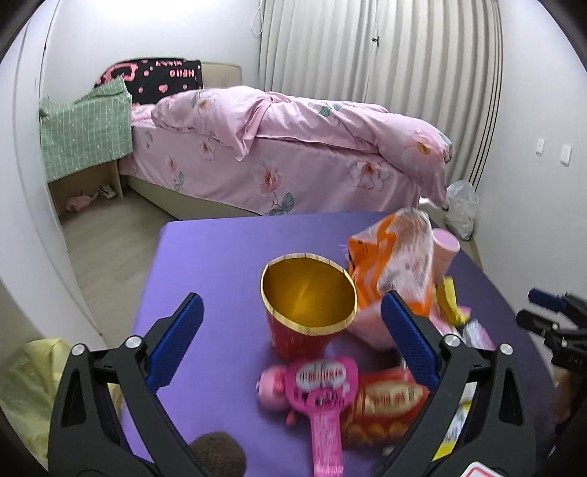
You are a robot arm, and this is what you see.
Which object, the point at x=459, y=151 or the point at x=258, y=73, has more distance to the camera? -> The point at x=258, y=73.
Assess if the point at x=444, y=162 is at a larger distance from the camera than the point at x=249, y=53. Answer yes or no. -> No.
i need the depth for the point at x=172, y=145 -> 0.90 meters.
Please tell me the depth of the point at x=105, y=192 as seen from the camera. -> 1.33 meters.
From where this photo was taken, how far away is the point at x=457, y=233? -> 1.51 meters.
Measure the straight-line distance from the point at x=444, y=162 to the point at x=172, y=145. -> 1.07 meters.
